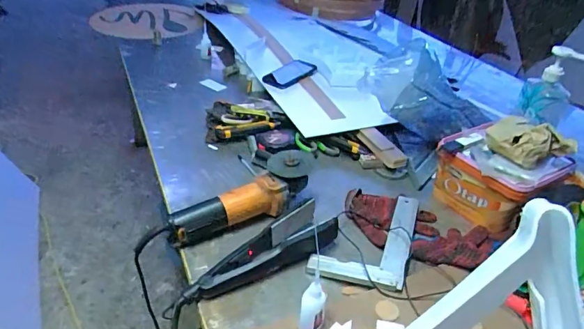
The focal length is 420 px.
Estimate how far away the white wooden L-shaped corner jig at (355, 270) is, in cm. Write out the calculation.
Opposite edges: (306, 263), (403, 281)
Physical size ≈ 17.5 cm
Size in pixels = √((403 - 306)² + (281 - 263)²) = 99 px
Distance from the camera = focal length × physical size / size in pixels = 420 × 17.5 / 99 = 74.2 cm
